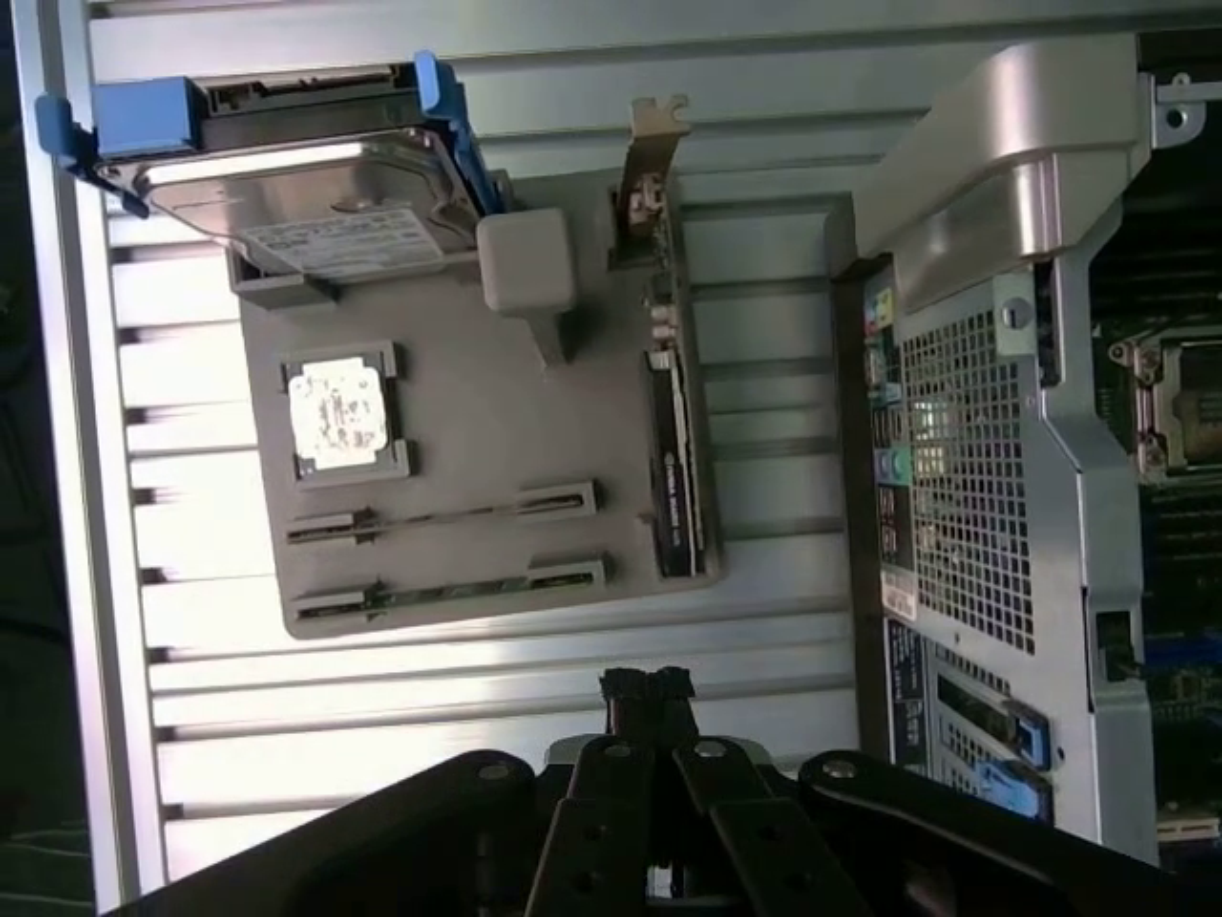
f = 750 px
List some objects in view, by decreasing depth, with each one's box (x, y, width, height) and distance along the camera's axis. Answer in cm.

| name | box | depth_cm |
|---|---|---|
| gray plastic tray | [241, 174, 479, 464] | 36.1 |
| gray plastic block | [514, 481, 84, 42] | 35.2 |
| gray plastic block | [225, 248, 113, 61] | 33.2 |
| gray plastic block | [477, 208, 100, 157] | 22.5 |
| silver metal computer case | [827, 34, 395, 826] | 21.9 |

